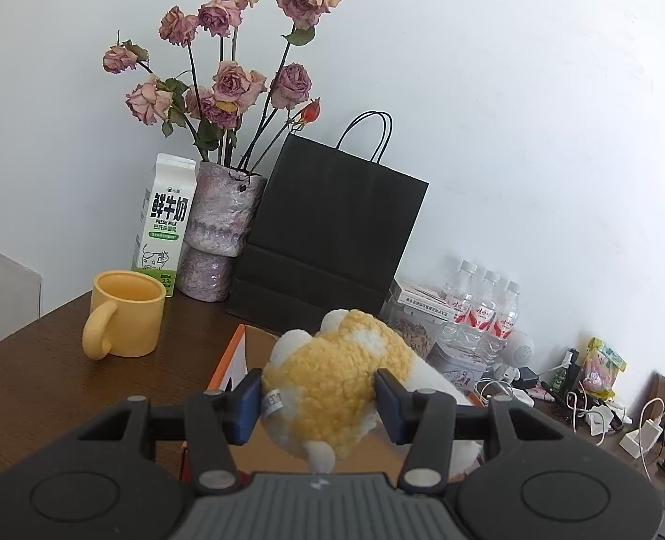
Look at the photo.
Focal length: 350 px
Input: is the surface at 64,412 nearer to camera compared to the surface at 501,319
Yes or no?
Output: Yes
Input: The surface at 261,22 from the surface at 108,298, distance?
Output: 24 in
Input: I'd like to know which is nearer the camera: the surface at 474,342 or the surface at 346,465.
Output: The surface at 346,465
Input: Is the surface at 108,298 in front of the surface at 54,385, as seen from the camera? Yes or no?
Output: No
